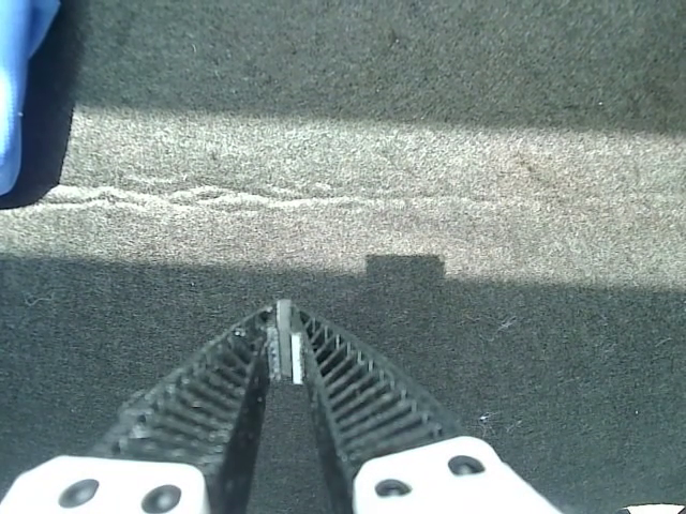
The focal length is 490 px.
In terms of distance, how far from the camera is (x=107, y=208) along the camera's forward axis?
22.5 cm

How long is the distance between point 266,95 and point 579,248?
0.528ft

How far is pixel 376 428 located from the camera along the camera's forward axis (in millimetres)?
88

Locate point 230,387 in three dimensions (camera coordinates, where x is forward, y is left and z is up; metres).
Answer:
(0.100, 0.021, -0.028)

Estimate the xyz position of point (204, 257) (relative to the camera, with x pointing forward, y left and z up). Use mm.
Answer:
(233, 61, -4)

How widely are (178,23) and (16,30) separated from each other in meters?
0.058

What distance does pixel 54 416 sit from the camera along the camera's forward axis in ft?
0.832

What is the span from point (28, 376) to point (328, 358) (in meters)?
0.206

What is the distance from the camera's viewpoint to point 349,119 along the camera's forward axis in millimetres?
204

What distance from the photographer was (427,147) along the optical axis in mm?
211

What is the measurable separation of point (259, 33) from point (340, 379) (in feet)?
0.476

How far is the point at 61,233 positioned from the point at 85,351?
60mm

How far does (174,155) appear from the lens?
21.5 centimetres

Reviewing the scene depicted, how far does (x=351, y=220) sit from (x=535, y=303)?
4.03 inches

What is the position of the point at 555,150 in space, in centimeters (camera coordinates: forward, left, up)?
(21.6, -9.9, 4.4)

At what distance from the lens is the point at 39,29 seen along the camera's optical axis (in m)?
0.185

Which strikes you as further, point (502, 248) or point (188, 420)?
point (502, 248)

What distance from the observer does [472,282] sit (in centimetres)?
23.7

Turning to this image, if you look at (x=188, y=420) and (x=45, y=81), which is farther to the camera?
(x=45, y=81)

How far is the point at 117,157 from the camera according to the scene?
0.217 meters
